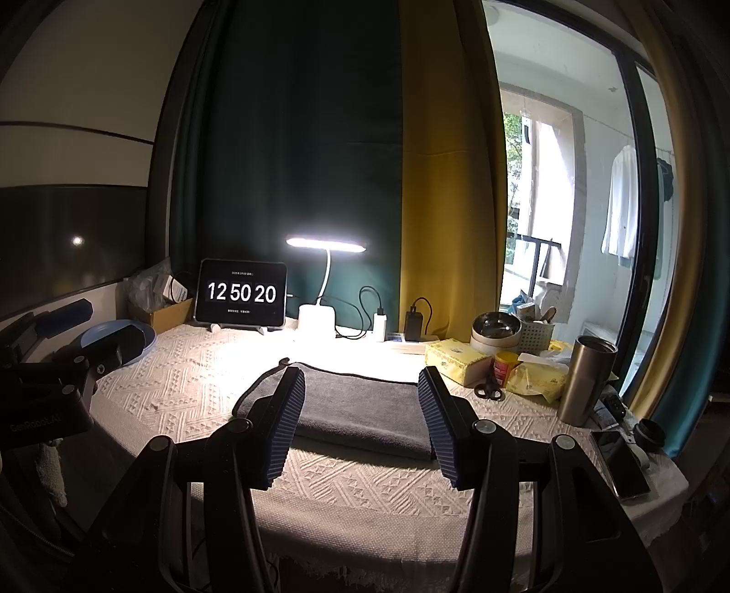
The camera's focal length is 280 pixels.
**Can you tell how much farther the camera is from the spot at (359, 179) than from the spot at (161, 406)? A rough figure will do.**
0.30 m

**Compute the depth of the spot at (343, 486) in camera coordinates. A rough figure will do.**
0.28 m

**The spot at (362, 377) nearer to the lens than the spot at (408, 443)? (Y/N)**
N

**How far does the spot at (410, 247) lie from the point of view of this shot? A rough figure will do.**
0.69 m

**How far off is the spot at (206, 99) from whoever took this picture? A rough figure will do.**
0.60 m

